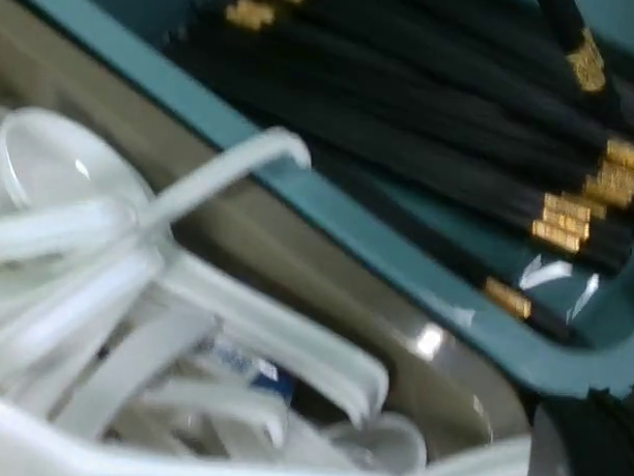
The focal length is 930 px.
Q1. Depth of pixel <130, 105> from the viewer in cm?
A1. Somewhere near 32.6 centimetres.

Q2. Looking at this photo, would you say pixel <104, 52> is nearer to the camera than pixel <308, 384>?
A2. no

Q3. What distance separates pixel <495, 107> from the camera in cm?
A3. About 41.5 centimetres.

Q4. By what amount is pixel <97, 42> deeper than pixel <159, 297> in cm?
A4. Just about 5.0 centimetres.

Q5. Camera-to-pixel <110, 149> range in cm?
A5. It's about 31.1 centimetres away.

